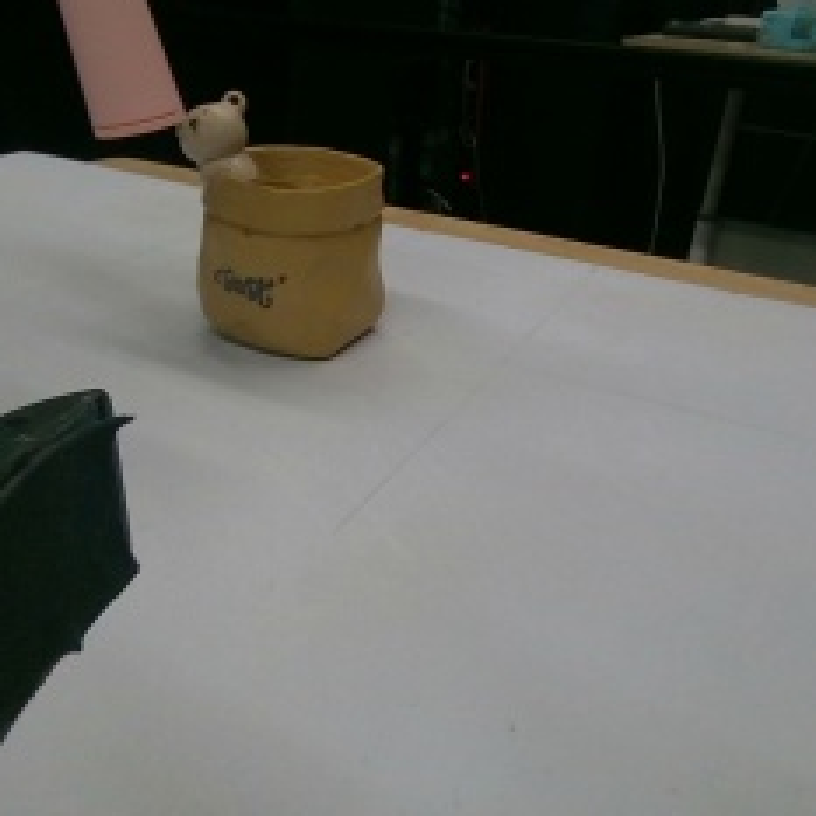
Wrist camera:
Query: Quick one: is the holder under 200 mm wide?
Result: yes
